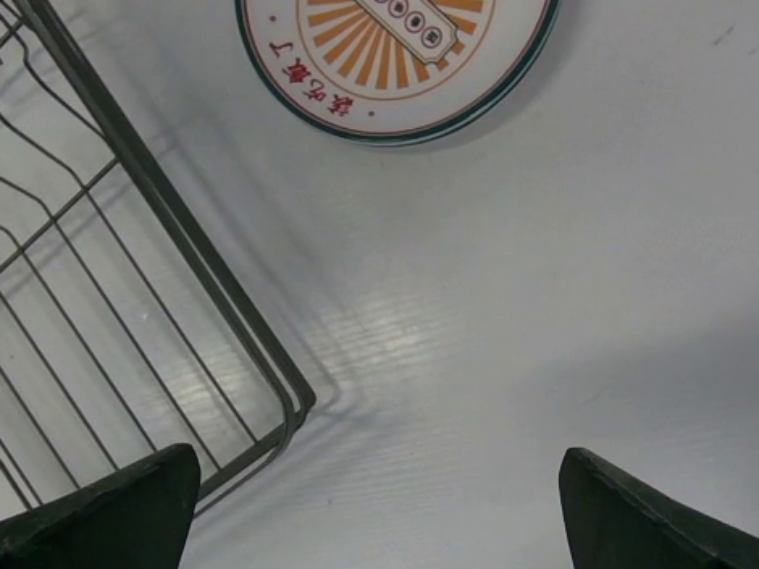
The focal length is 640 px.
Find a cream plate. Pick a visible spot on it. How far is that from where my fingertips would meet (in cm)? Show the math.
Where the fingertips would meet: at (375, 461), depth ≈ 14.9 cm
Cream plate: at (388, 70), depth ≈ 34.8 cm
Forward = object depth - fingertip depth = 34.8 - 14.9 = 19.9 cm
Right of the fingertips ≈ -0.1 cm
Down from the fingertips ≈ -19.0 cm
Distance = √(forward² + right² + down²) = √(19.9² + (-0.1)² + (-19.0)²) = 27.5 cm
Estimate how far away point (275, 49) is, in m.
0.355
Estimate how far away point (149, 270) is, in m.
0.401
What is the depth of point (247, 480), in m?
0.401
